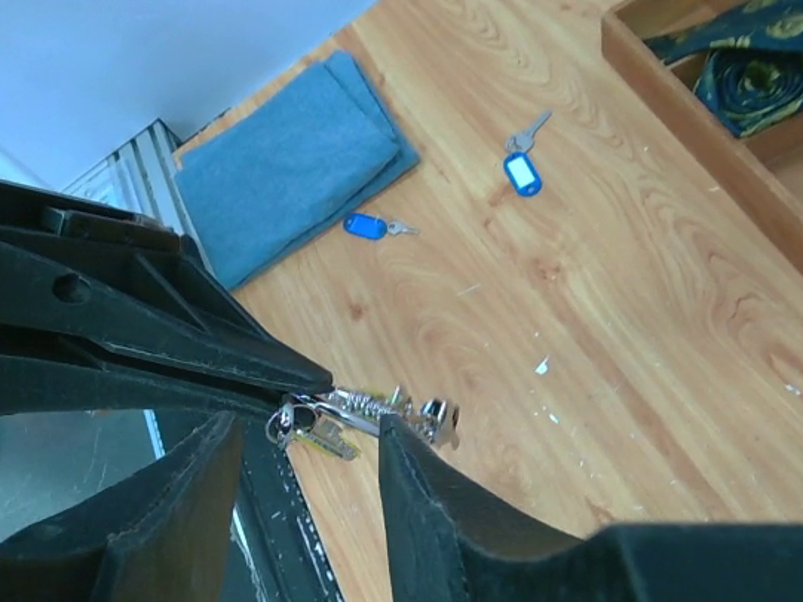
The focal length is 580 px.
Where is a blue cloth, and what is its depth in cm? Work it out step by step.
Position in the image: (296, 166)
Endpoints: (197, 233), (381, 102)
Apparent span = √((381 - 197)² + (233 - 102)²) = 226 px
Real span ≈ 23.9 cm
Depth = focal length · real span / apparent span = 580 · 23.9 / 226 = 61.3 cm
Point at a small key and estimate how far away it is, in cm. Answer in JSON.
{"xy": [520, 141], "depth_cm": 52.8}
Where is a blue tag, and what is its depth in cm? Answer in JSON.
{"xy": [364, 226], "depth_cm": 56.4}
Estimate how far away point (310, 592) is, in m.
0.47
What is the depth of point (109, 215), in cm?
19.9
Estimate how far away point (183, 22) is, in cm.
67.2
